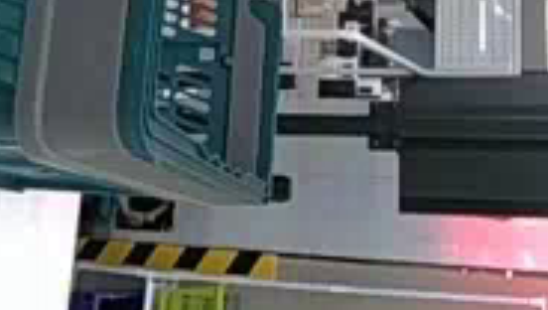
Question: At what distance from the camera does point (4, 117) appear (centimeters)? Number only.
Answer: 26.7

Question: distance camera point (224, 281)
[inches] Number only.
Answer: 78.5

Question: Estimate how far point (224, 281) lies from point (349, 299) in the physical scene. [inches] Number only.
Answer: 17.0

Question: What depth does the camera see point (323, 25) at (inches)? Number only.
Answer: 64.5

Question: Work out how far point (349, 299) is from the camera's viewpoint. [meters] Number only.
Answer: 2.154

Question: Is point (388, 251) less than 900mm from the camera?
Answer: No.

